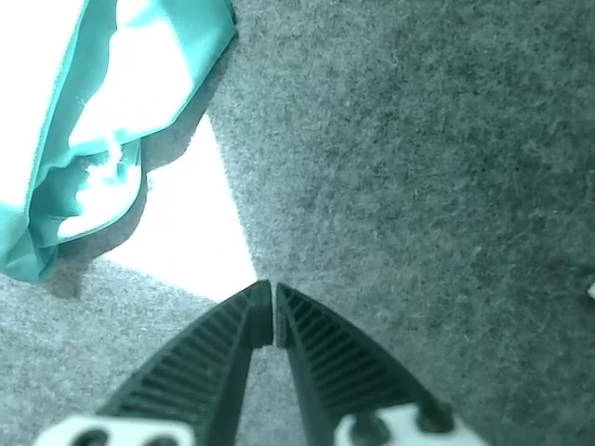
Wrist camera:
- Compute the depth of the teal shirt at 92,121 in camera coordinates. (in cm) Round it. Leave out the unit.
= 19
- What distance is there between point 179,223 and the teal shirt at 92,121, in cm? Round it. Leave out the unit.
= 7
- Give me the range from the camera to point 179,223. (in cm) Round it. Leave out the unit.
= 23
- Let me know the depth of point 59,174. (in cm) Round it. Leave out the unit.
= 20
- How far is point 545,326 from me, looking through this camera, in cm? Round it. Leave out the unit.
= 23
